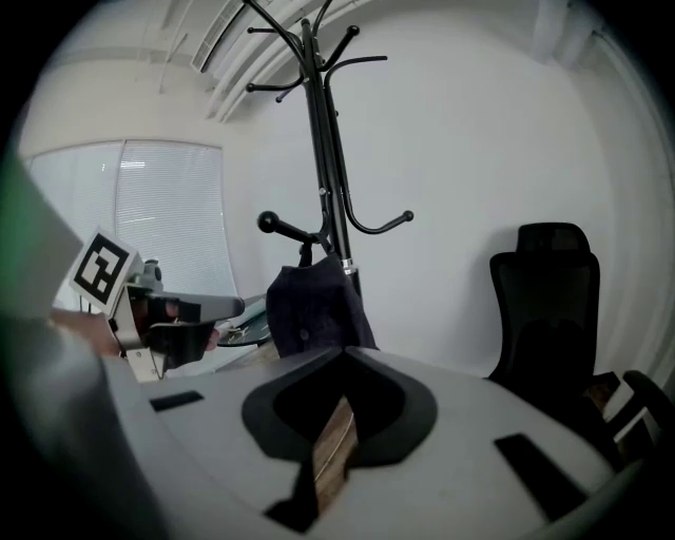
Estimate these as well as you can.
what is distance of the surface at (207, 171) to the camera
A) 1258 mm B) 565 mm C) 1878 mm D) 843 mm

A

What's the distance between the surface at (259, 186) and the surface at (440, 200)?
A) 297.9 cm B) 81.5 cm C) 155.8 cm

C

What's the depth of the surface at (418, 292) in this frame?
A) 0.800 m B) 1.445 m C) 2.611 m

A

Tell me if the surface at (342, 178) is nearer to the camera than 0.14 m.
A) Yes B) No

B

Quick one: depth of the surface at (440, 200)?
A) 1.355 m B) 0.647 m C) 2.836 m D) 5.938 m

B

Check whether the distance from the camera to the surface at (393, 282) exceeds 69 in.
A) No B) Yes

A

